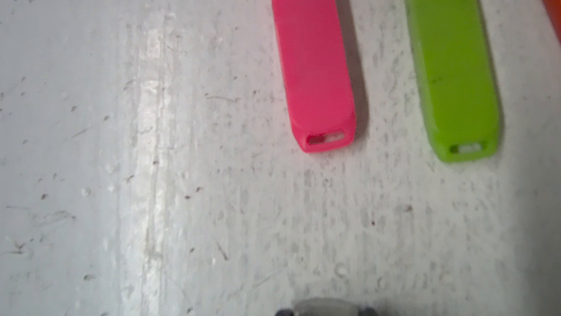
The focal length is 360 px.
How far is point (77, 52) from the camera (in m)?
0.109
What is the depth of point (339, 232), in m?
0.099
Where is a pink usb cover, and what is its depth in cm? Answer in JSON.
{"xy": [308, 31], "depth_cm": 9.7}
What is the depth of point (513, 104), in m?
0.101
